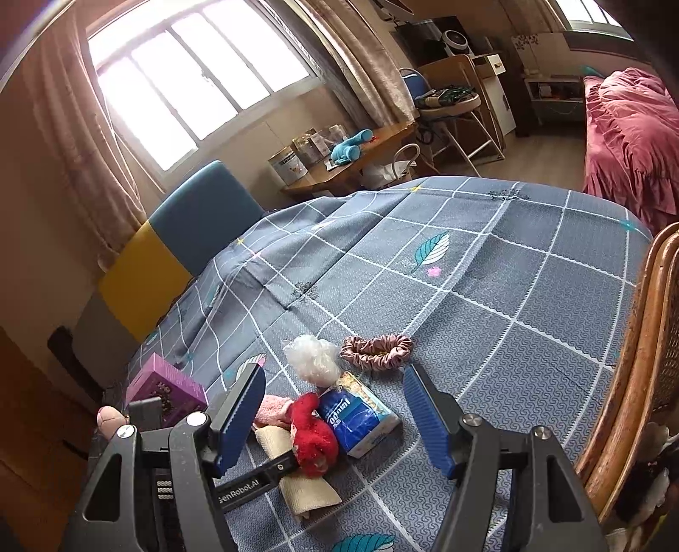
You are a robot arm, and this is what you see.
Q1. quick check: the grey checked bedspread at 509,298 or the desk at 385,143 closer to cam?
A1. The grey checked bedspread.

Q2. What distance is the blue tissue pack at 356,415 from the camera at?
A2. 210 millimeters.

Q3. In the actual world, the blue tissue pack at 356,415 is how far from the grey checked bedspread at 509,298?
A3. 192 millimeters.

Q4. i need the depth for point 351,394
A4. 230 millimeters.

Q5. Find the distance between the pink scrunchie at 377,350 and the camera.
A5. 271 millimeters.

